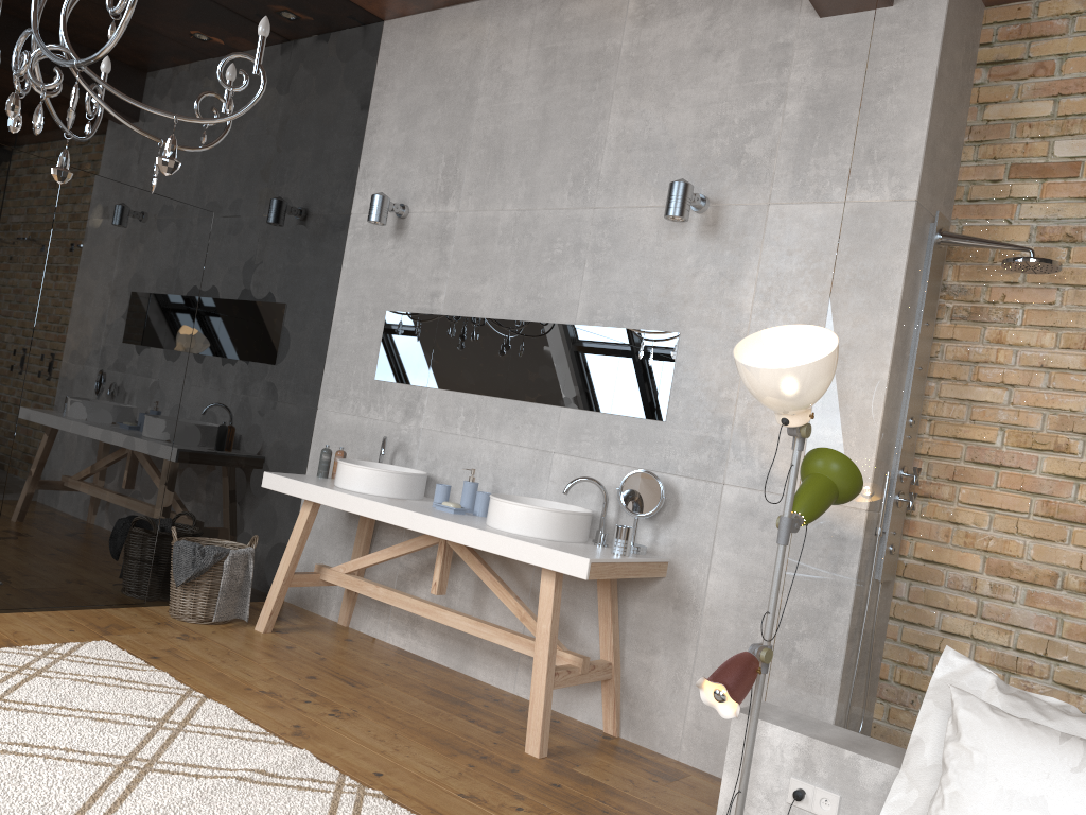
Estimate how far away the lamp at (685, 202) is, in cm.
386.2
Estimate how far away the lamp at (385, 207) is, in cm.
501.6
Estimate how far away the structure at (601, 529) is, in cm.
394.6
